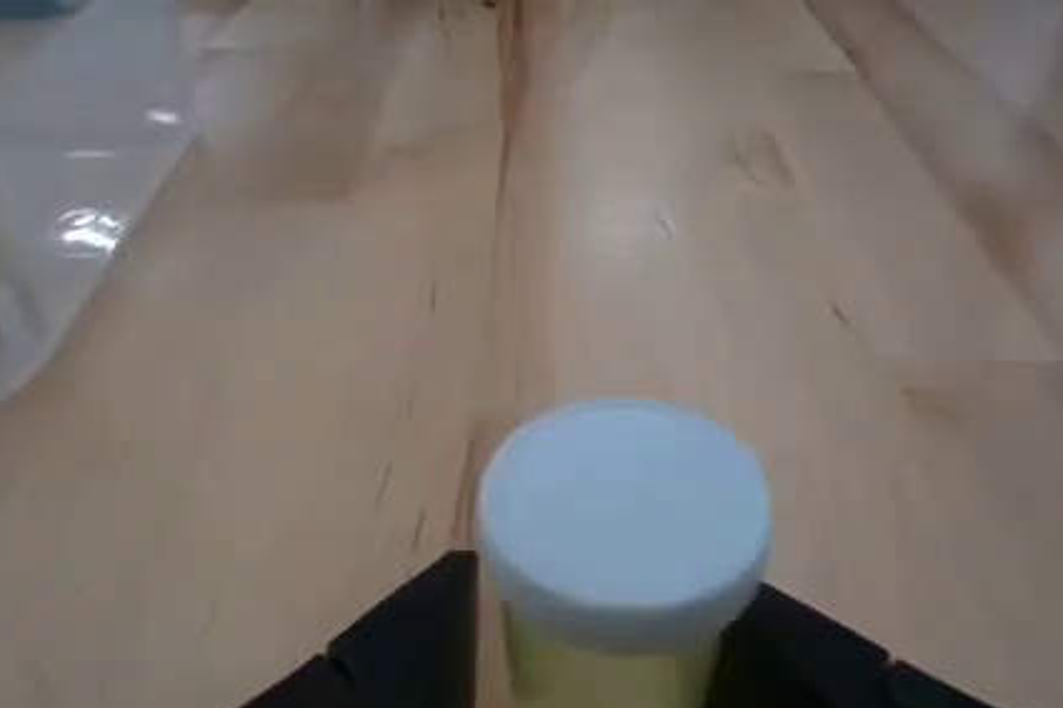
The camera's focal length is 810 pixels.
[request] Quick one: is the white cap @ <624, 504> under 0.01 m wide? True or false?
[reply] False
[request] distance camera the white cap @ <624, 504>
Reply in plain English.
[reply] Close to 0.079 m.
